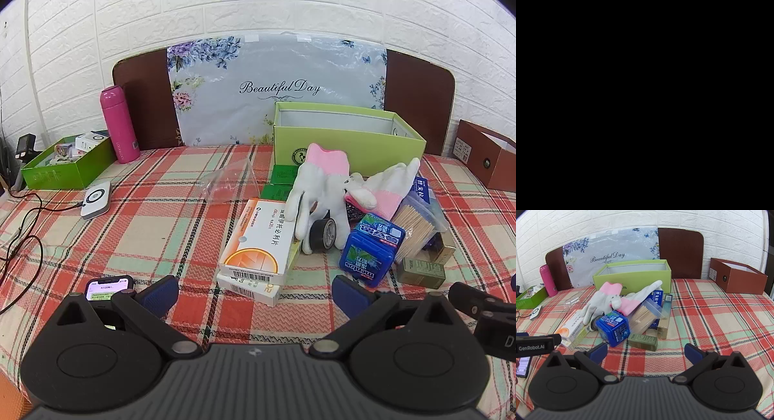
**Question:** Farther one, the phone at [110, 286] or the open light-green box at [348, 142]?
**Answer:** The open light-green box.

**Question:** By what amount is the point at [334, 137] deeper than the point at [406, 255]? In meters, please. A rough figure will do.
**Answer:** Roughly 0.11 m.

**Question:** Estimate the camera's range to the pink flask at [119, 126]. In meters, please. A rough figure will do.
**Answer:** Roughly 0.47 m.

